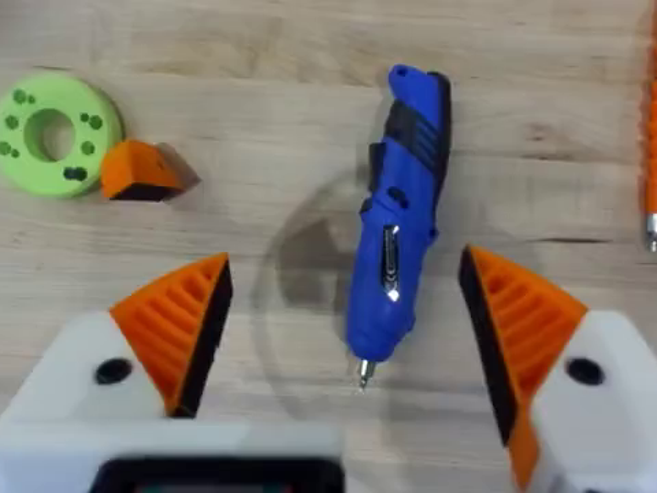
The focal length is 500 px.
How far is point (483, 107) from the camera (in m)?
0.374
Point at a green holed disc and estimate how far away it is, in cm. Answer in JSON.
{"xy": [49, 95], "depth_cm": 35.5}
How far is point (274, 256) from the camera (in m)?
0.381
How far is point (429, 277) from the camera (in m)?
0.382
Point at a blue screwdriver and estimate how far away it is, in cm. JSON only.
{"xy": [412, 149], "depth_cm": 33.8}
